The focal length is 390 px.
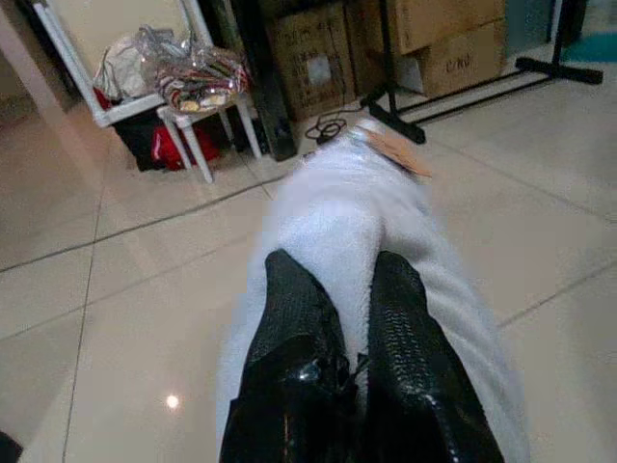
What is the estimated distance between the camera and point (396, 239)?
9.5 cm

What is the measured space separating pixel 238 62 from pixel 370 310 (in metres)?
1.231

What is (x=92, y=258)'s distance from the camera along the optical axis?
1.099 metres

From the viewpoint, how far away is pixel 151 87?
1406mm

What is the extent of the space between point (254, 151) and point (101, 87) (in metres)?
0.620

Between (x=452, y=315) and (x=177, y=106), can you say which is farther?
(x=177, y=106)

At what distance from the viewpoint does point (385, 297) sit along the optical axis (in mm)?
66

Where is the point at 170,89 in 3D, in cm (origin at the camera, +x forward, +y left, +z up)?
(114.3, 40.9, 40.3)

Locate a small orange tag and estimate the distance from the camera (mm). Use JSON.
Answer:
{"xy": [397, 151], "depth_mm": 191}

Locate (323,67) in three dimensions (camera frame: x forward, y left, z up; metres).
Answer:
(1.465, -0.051, 0.600)

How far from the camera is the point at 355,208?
8.8 cm

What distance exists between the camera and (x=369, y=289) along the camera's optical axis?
0.068 m

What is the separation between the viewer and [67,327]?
0.903 m

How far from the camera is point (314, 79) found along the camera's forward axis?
1474mm

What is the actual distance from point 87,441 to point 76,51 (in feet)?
4.442

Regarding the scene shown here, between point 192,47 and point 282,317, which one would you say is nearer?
point 282,317

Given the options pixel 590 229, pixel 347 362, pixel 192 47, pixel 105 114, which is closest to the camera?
pixel 347 362
